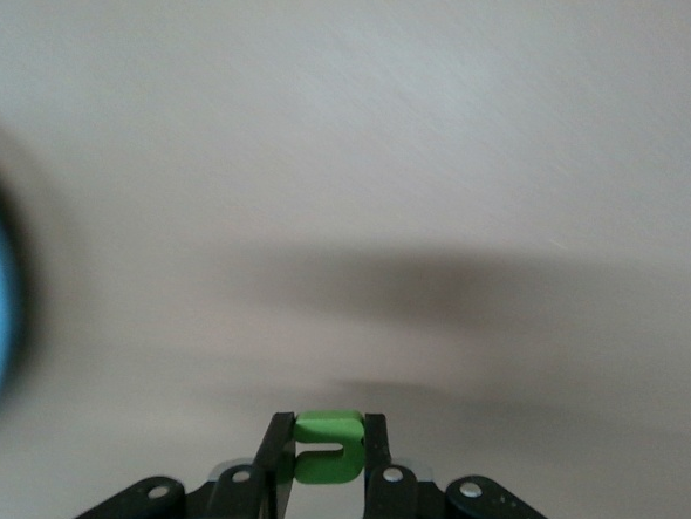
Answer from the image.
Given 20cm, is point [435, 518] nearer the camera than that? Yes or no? yes
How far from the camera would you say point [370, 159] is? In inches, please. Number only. 7.7
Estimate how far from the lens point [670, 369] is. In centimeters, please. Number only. 18.7
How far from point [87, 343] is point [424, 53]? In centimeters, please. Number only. 21.3
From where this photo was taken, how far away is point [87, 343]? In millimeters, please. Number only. 233
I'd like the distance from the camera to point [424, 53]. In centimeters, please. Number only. 18.4
